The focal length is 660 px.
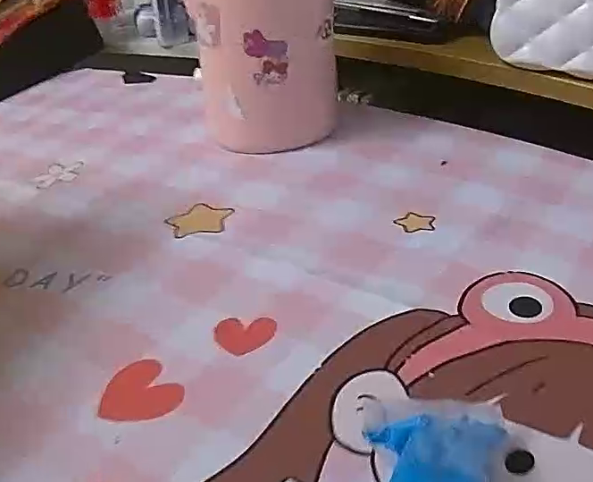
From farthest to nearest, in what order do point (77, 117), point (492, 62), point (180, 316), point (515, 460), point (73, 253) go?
point (77, 117) → point (492, 62) → point (73, 253) → point (180, 316) → point (515, 460)

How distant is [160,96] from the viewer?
53.7 cm

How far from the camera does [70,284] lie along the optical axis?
1.011ft

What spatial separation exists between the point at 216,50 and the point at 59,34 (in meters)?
0.36

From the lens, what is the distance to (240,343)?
25.7cm

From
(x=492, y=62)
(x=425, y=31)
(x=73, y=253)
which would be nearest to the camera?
(x=73, y=253)

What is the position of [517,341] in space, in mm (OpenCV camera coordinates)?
(84, 37, 243)

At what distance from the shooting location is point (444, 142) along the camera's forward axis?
0.40 metres

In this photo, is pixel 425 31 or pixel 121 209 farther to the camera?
pixel 425 31

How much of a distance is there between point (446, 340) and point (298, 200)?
133 mm

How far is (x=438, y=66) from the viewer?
0.44 metres

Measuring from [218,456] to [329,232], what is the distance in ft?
0.46

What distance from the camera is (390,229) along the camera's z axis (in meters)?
0.32

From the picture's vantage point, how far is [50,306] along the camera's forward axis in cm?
29.5

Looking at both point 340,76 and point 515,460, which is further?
point 340,76

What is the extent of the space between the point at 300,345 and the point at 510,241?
4.67 inches

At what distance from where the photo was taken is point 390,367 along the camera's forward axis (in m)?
0.24

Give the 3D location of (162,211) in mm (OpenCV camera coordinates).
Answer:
(-72, -17, 358)

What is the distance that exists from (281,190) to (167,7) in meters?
0.39

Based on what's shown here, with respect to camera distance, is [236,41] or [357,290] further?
[236,41]

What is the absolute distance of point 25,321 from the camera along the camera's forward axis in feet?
0.94

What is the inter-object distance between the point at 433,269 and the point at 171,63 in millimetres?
457

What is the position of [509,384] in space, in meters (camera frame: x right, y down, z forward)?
(0.075, 0.049, 0.223)
